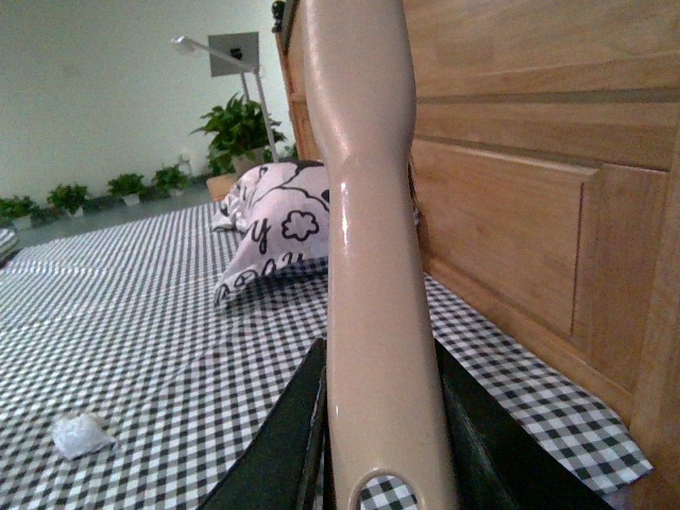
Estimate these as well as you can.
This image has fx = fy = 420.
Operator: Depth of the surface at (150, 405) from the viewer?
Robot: about 577 mm
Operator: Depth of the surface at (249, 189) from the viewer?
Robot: about 1056 mm
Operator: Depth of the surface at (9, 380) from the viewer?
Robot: about 701 mm
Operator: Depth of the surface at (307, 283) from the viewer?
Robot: about 868 mm
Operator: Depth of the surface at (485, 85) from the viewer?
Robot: about 516 mm
